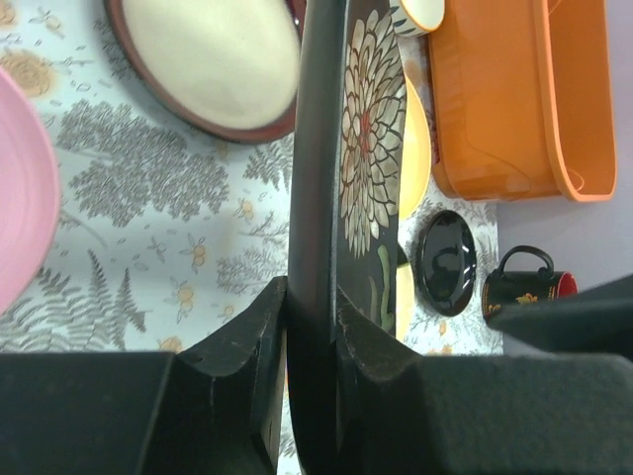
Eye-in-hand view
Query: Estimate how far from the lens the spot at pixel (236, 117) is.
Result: 34.8 centimeters
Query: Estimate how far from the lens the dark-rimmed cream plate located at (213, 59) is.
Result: 33.6 centimeters
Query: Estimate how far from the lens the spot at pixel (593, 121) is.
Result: 59.8 centimeters
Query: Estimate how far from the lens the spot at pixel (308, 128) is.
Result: 11.2 centimeters
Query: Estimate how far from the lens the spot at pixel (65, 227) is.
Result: 25.8 centimeters
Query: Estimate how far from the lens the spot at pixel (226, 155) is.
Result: 34.1 centimeters
